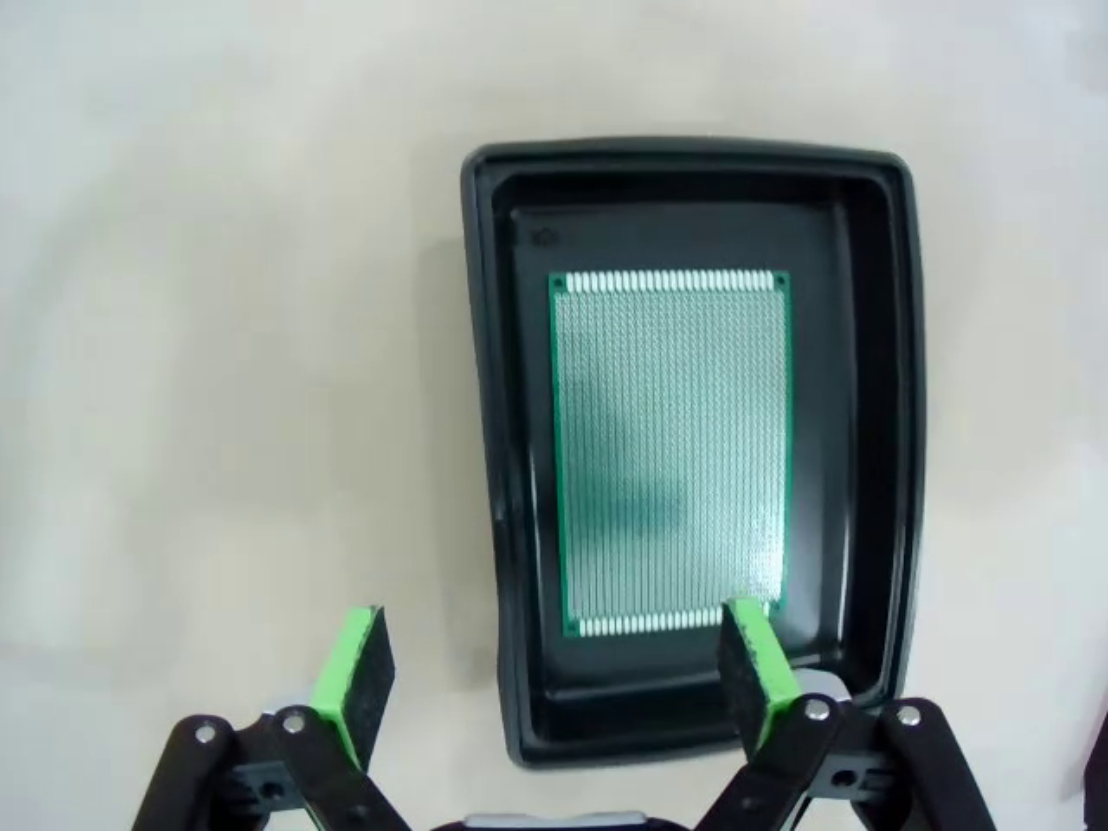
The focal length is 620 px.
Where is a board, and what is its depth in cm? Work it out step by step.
Pixel: (670, 450)
Opposite edges: (669, 268), (679, 630)
Span in the image = √((679 - 669)² + (630 - 268)²) = 362 px
Actual span ≈ 12.3 cm
Distance = focal length × actual span / span in the image = 620 × 12.3 / 362 = 21.1 cm
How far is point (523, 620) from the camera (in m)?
0.176
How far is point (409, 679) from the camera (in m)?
0.209
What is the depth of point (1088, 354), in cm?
20.2
